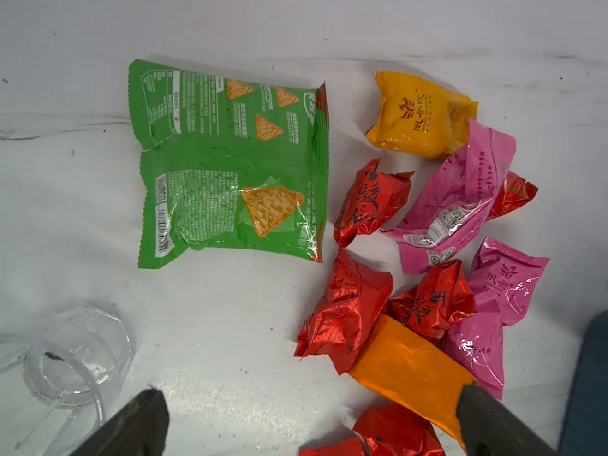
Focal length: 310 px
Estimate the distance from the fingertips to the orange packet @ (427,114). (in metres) approx 0.228 m
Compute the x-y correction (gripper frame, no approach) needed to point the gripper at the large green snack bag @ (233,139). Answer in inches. Move 1.6 in to the left and 1.7 in up.
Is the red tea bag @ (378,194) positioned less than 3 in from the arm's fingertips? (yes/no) No.
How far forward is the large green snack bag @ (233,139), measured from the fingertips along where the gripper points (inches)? Approximately 5.5 in.
